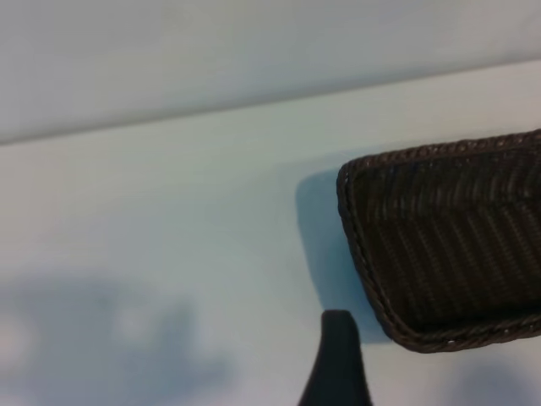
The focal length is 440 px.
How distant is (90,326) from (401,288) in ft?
0.962

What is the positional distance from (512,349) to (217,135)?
1.225 ft

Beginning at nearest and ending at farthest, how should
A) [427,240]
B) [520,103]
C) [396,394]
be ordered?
[396,394]
[427,240]
[520,103]

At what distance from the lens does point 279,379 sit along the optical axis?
0.389m

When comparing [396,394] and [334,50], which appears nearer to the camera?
[396,394]

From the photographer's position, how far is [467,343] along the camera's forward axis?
14.26 inches

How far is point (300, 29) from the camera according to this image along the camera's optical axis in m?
0.483

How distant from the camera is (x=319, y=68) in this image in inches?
21.45

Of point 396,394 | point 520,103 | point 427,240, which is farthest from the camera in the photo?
point 520,103

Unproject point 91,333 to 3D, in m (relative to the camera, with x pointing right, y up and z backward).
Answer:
(-0.165, -0.127, -0.394)

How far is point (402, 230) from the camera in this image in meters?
0.460

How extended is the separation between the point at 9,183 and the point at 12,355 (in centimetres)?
17.5

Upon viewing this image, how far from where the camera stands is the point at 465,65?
61.5 centimetres

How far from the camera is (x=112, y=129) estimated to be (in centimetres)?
50.3

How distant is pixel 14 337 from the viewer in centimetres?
38.8

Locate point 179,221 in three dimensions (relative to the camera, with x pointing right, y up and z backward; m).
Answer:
(-0.099, -0.030, -0.450)

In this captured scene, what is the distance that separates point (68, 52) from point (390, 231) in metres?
0.371

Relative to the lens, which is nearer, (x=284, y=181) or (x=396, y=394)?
(x=396, y=394)

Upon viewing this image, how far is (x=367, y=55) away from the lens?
54.7 centimetres

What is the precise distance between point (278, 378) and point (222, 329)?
0.066 metres

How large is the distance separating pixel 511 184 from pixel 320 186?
0.704 ft

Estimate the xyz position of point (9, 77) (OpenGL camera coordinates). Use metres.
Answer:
(-0.266, 0.114, -0.441)

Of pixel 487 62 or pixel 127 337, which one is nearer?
pixel 127 337
